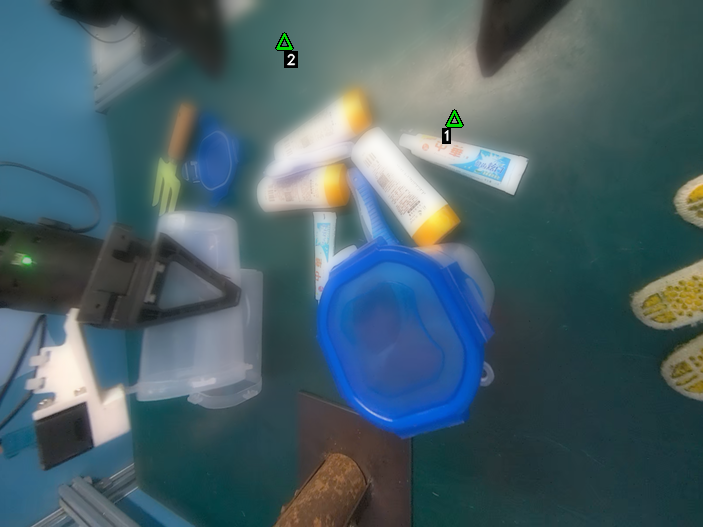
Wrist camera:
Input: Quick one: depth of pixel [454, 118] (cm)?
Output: 25 cm
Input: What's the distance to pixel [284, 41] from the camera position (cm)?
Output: 34 cm
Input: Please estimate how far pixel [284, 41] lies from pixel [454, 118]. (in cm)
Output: 24 cm
